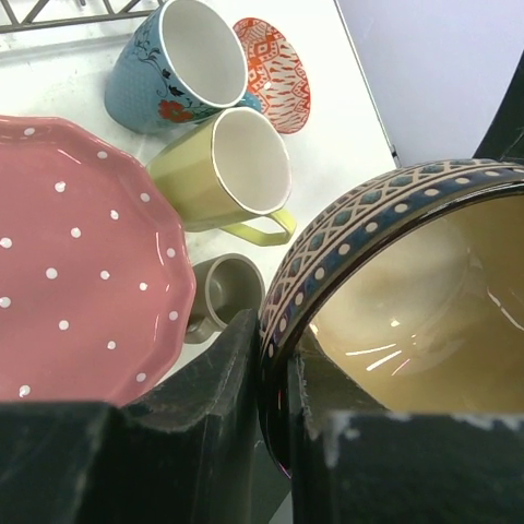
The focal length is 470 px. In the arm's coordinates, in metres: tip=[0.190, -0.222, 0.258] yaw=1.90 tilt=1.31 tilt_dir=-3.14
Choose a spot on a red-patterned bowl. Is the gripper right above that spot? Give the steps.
Red-patterned bowl: at (273, 71)
Where the gripper would land: (26, 353)
Error right in the image ≈ 0.210 m
Error up in the image ≈ 0.321 m
Image right, in the arm's axes = (cos(yaw), sin(yaw)) = (cos(1.90), sin(1.90)) = (-0.323, 0.946)
Image up, in the arm's axes = (-sin(yaw), cos(yaw)) = (-0.946, -0.323)
Move = error right * image right + error up * image up = 0.210 * (-0.323, 0.946) + 0.321 * (-0.946, -0.323) = (-0.371, 0.095) m
Goal = tip + move = (0.190, -0.222) + (-0.371, 0.095) = (-0.181, -0.127) m
Distance to move = sqrt((-0.371)^2 + 0.095^2) = 0.383 m
Lined up (within 0.02 m)? 0.383 >= 0.02, so no
